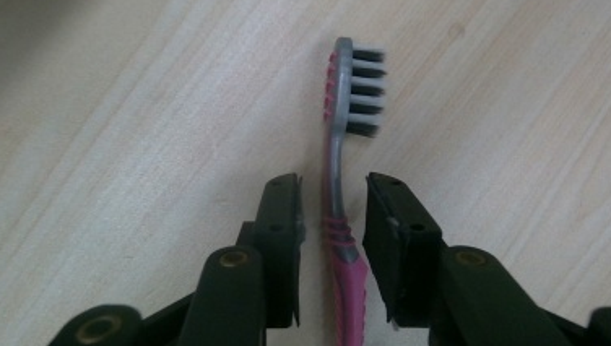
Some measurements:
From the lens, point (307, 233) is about 12 centimeters away.
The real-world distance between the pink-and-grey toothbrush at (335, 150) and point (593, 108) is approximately 11 centimeters.
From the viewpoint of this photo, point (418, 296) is 8 centimeters away.
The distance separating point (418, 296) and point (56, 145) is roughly 11 centimeters.
